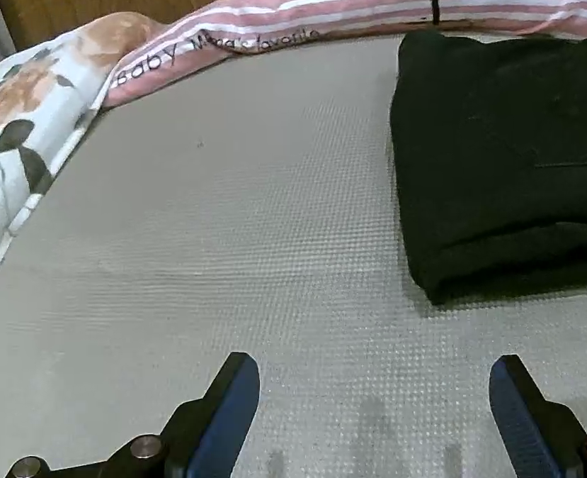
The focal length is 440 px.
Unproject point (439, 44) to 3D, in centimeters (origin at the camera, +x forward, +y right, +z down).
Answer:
(30.1, 10.7, -15.1)

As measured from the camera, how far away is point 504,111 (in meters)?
0.25

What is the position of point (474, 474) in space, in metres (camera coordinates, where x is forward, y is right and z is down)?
(0.144, 0.068, 0.094)

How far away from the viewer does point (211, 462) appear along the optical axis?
81mm

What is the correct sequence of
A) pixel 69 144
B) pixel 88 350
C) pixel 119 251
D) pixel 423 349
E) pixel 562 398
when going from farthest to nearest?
1. pixel 69 144
2. pixel 119 251
3. pixel 88 350
4. pixel 423 349
5. pixel 562 398

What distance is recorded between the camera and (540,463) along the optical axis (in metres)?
0.07

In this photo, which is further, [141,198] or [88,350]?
[141,198]

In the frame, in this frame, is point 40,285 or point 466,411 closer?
point 466,411

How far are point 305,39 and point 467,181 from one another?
0.30 m

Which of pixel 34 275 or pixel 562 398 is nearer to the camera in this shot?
pixel 562 398

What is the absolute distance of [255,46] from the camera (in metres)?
0.46

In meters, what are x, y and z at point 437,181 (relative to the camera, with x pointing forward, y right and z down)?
(0.233, 0.079, -0.032)

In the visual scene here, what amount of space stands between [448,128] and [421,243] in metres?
0.09

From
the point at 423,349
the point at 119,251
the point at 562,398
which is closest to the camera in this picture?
the point at 562,398

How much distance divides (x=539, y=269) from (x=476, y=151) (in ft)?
0.27

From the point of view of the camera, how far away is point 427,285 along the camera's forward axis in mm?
200

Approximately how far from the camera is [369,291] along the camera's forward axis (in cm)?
22.0

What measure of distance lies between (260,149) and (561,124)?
21.7cm

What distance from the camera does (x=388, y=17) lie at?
0.39 meters

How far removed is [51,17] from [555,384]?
37.24 inches

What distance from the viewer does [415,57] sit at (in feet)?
0.98

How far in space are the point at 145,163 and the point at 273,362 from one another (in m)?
0.24

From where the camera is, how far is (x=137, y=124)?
1.445ft
